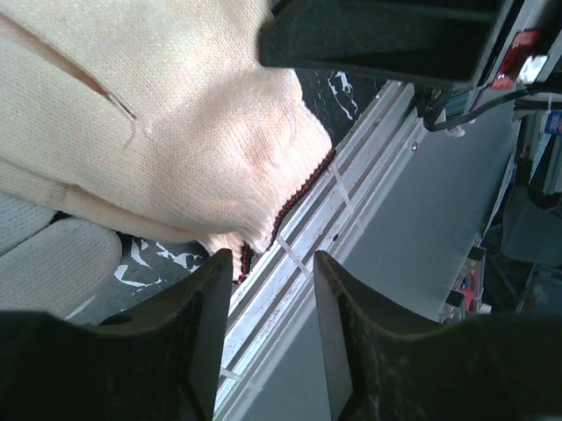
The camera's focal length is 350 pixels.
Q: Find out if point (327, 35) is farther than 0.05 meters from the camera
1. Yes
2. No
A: 1
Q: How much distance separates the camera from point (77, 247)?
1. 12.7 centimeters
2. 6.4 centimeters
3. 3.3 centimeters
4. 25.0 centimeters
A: 1
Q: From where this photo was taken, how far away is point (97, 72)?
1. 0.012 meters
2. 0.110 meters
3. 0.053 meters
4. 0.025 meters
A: 2
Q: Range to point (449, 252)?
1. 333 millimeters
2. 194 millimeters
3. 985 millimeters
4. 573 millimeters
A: 4
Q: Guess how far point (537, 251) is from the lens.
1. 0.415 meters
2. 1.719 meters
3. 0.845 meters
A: 2
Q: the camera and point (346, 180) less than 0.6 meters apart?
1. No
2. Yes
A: 2
